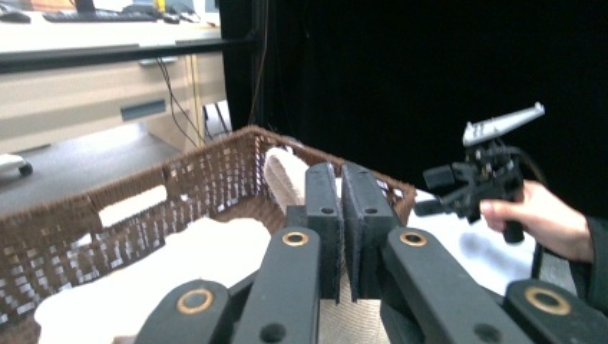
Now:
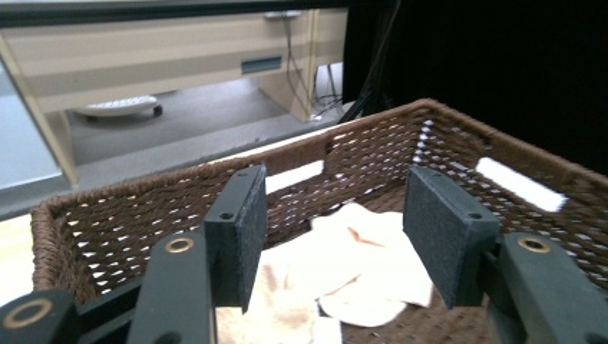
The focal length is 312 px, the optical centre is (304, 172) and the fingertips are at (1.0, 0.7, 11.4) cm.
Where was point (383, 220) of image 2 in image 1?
[231, 226]
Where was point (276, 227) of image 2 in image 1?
[129, 251]
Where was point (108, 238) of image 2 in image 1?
out of view
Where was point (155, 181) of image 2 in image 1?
out of view
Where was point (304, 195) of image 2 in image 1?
[152, 218]
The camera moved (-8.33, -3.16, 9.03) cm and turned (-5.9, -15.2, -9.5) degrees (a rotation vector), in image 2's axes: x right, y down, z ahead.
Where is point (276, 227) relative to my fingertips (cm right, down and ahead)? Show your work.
Match in image 1: (129, 251)
Lens distortion: small
Corrected for the turn = (129, 251) rotated by (5.9, 15.2, 9.5) degrees = (221, 191)
Parallax in x = 221 - 276 = -55 px
Pixels from centre = 221 - 304 = -83 px
Depth = (focal length * move right - pixels from centre * move ahead) / parallax = (312 * (-8.33) - (-83) * 9.03) / (-55) = (-2598.96 - (-749.49)) / (-55) = -1849.47 / (-55) = 33.6 cm
Right of the camera = (x - centre x) * depth / focal length = (276 - 304) * 33.6 / 312 = -3.0 cm
Down from the camera = (y - centre y) * depth / focal length = (227 - 172) * 33.6 / 312 = 5.9 cm
From the fingertips = (right, down, depth) - fingertips = (-3.0, 5.9, 33.6) - (1.0, 0.7, 11.4) = (-4.0, 5.2, 22.2) cm
Between the fingers? no
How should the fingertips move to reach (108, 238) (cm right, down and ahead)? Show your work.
Match in image 1: out of view, so can't triangulate
Depth by eye ≈ 23.3 cm
Right of the camera ≈ -14.8 cm
Down from the camera ≈ 5.0 cm
From the fingertips = (right, down, depth) - fingertips = (-14.8, 5.0, 23.3) - (1.0, 0.7, 11.4) = (-15.8, 4.3, 11.9) cm
Between the fingers? no
